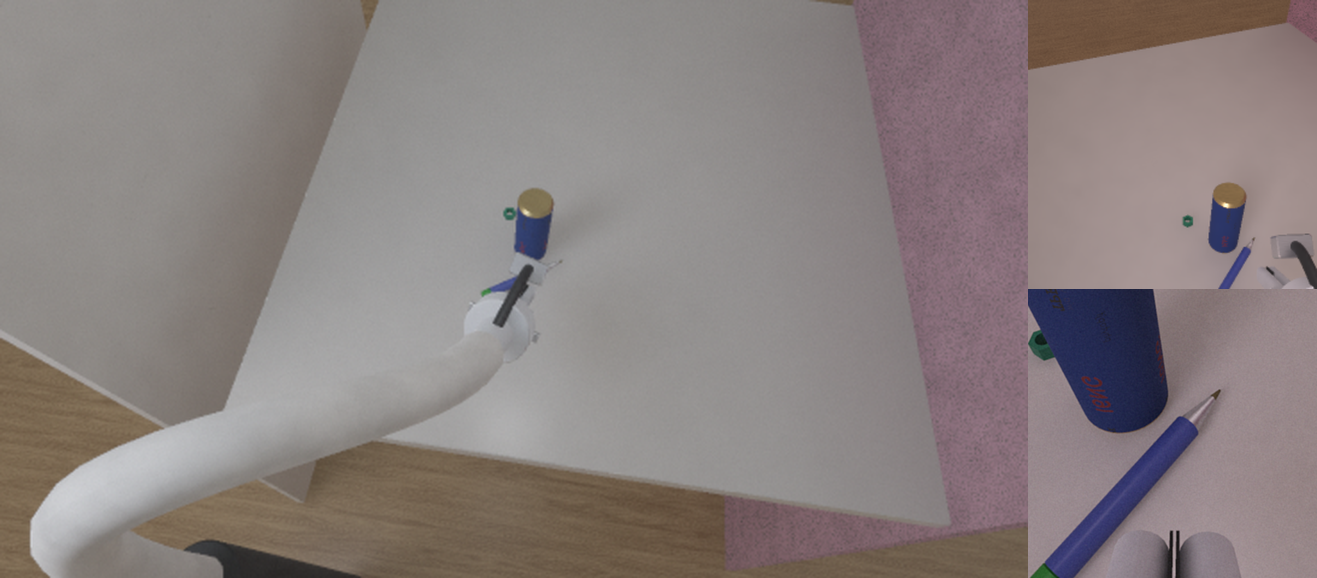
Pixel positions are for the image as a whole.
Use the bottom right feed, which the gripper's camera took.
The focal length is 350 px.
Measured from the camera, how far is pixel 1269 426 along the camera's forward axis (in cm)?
20.3

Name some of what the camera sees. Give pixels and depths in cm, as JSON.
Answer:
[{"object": "nut", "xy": [1039, 349], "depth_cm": 23.6}, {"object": "marker", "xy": [1116, 504], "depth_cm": 17.0}, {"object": "can", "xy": [1105, 347], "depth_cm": 14.6}]

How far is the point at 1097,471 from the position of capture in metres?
0.197

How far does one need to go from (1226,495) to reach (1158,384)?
6.9cm

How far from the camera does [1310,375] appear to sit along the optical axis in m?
0.219

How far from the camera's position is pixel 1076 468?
0.199 m

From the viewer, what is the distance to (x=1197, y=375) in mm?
227

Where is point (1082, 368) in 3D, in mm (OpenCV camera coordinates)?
(-40, -29, 157)

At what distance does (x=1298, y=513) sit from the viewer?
0.176 metres

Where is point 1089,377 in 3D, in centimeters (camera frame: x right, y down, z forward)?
(-3.8, -2.6, 16.2)

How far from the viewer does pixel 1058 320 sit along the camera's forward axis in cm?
13.4

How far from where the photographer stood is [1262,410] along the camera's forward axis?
20.9 cm
